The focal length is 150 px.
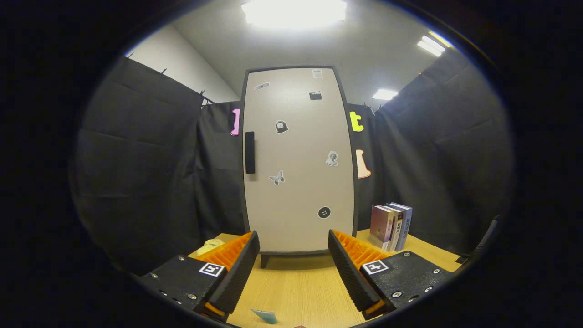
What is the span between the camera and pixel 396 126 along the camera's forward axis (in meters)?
0.970

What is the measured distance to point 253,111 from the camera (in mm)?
446

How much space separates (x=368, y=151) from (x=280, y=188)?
3.956 feet

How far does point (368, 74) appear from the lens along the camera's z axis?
6.979 feet

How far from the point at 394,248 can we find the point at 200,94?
2180mm

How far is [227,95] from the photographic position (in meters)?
2.471

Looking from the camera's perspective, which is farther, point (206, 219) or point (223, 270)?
point (206, 219)

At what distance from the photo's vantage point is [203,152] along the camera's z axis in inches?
43.03

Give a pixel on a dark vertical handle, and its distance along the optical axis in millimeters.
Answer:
(249,152), 427 millimeters

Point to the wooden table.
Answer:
(296, 282)

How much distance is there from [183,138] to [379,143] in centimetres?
177.9

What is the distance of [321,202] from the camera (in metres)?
0.429

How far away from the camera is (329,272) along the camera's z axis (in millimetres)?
379

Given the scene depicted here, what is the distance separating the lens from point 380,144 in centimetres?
119.5

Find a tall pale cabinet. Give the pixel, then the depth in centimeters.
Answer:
(298, 159), 43.5 centimeters

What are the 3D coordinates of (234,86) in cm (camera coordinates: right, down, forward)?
(-134.8, -210.8, 261.3)

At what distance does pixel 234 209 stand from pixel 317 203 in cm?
82.8

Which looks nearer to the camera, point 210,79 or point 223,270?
point 223,270

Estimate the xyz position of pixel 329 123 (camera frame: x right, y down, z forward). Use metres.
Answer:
(0.108, -0.165, 0.437)

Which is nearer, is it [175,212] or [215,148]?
[175,212]
